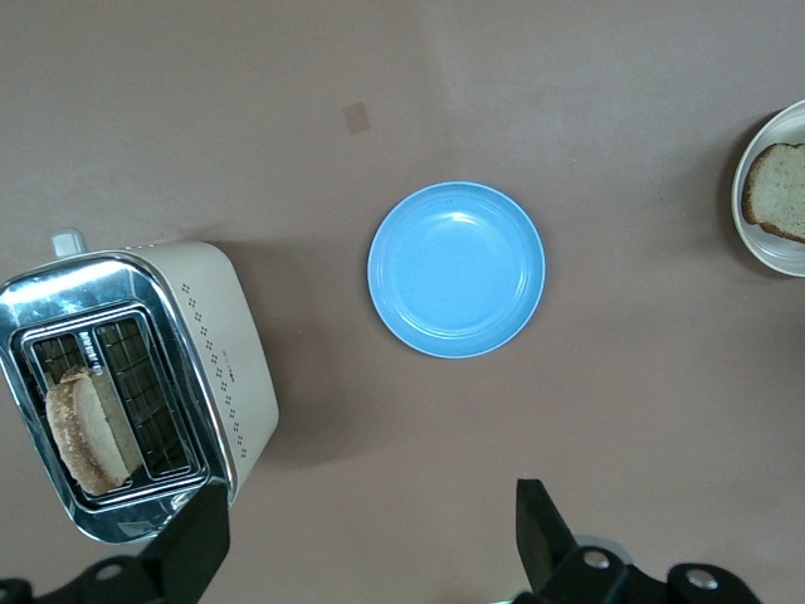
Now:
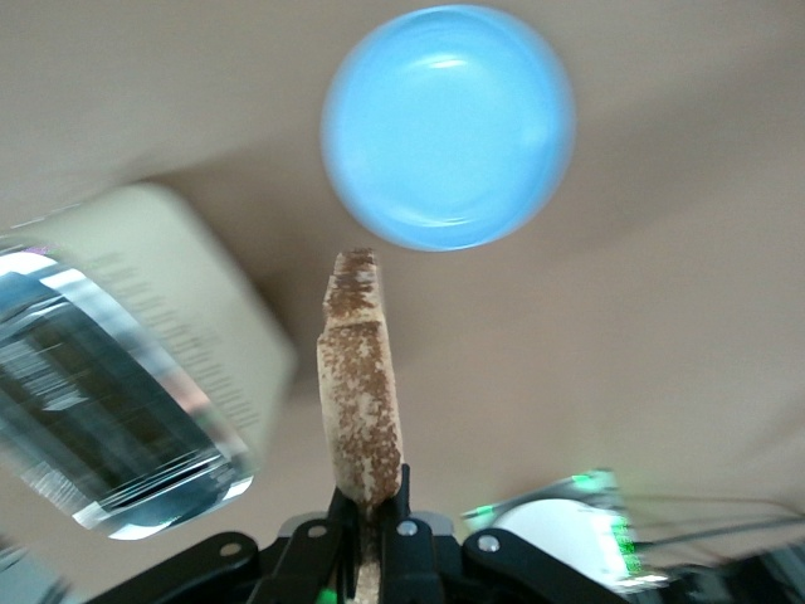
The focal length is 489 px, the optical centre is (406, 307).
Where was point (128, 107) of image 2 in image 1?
[219, 187]
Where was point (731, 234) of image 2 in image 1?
[657, 400]
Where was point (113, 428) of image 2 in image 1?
[126, 428]
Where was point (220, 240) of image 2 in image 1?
[250, 305]
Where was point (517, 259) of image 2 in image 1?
[487, 381]
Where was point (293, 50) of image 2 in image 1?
[358, 182]
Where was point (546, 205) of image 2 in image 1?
[518, 342]
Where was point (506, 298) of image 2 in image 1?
[472, 412]
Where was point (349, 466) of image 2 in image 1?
moved
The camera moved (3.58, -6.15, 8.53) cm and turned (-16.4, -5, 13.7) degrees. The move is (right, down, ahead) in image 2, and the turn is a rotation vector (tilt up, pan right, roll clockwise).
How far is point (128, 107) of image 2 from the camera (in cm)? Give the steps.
Same point in image 1: (219, 187)
Lens distortion: small
Without the rotation = (219, 187) rotated by (16.4, 5, -13.7) degrees = (208, 80)
Disparity in x = 208 − 128 = 80 px
Pixels from centre = 208 − 406 = -198 px
Depth = (focal length × move right − pixels from centre × move ahead) ÷ disparity = (489 × 3.58 − (-198) × 8.53) ÷ 80 = (1750.62 − (-1688.94)) ÷ 80 = 3439.56 ÷ 80 = 43.0 cm
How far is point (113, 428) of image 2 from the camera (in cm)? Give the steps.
Same point in image 1: (126, 428)
Lens distortion: small
Without the rotation = (126, 428) rotated by (16.4, 5, -13.7) degrees = (208, 337)
Disparity in x = 208 − 113 = 95 px
Pixels from centre = 208 − 406 = -198 px
Depth = (focal length × move right − pixels from centre × move ahead) ÷ disparity = (489 × 3.58 − (-198) × 8.53) ÷ 95 = (1750.62 − (-1688.94)) ÷ 95 = 3439.56 ÷ 95 = 36.2 cm
